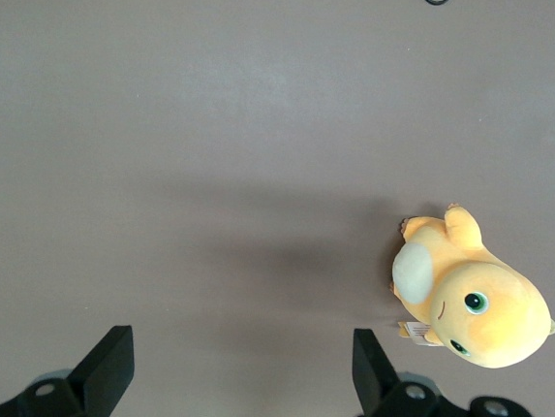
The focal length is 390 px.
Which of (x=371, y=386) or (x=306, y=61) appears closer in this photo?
(x=371, y=386)

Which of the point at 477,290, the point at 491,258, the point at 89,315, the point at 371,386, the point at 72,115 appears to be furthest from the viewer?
the point at 89,315

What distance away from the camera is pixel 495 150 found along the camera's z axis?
0.560 meters

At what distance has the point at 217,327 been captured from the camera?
0.625 m

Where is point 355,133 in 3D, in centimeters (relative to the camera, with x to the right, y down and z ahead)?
(11.3, -10.9, 55.3)

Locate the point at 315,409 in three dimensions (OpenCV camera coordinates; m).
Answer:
(0.063, 0.337, 0.660)

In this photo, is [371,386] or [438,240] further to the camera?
[438,240]

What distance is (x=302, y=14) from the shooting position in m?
0.518

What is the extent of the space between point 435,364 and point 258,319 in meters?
0.308

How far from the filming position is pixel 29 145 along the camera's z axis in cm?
55.3

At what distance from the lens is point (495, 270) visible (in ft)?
1.402

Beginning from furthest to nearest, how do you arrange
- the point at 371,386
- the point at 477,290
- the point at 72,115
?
the point at 72,115
the point at 477,290
the point at 371,386

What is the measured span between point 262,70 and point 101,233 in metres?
0.343

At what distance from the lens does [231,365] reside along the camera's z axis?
63.9cm

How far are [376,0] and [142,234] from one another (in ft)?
1.551

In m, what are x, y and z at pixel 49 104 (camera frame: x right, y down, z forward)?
(-0.321, -0.147, 0.540)

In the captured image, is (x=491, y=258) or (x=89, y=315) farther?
(x=89, y=315)

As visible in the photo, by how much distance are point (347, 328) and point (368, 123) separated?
1.125 feet

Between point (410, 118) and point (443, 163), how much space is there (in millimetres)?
83

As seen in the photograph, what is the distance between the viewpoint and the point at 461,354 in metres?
0.501

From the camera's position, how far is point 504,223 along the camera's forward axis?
583 millimetres

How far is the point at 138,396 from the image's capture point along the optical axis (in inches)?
26.33

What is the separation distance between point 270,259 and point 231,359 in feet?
0.599
